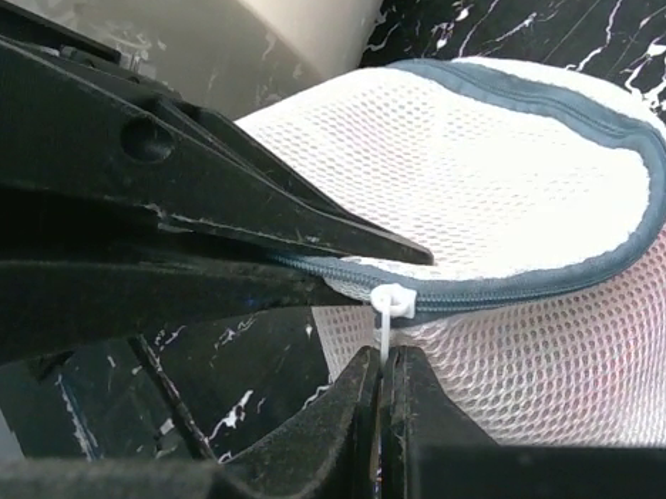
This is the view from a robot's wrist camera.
How far does point 286,364 lie from the point of view of this shot, in m?
Roughly 0.373 m.
Camera distance of point 384,343, in m?
Roughly 0.137 m from the viewpoint.
Camera-to-point 451,226 range, in m?
It's roughly 0.163 m from the lens.
between point 356,195 and point 170,34 which is further from camera
That would be point 170,34.
Please report the distance between the lens and point 228,245. Use m.
0.142 m or so.
Looking at this photo, what's the depth of point 143,265, in m?
It's roughly 0.126 m from the lens.
